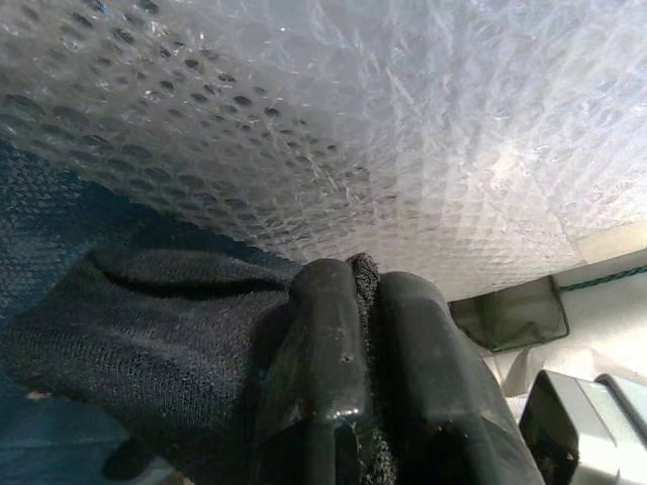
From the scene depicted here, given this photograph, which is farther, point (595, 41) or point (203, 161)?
point (203, 161)

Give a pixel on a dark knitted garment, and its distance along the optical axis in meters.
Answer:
[152, 324], 0.106 meters

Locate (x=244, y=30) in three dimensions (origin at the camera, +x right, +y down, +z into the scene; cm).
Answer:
(-1.7, -4.4, 8.5)

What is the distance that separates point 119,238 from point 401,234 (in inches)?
4.59

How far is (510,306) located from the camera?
419 millimetres

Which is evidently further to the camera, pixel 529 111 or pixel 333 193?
pixel 333 193

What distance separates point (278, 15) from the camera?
83mm

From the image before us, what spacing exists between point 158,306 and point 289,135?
0.195 feet

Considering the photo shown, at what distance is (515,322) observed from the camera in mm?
412

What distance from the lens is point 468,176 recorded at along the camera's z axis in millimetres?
141

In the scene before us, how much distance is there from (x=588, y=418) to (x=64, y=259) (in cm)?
19.8

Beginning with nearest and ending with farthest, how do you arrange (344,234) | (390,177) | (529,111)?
(529,111) < (390,177) < (344,234)

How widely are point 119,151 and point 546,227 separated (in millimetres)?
180

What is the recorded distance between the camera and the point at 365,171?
13.3 centimetres

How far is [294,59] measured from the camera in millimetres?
92

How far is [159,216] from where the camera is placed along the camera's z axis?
0.149m

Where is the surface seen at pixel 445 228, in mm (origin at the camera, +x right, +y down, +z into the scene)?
(52, -6, 180)

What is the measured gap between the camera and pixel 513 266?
251mm
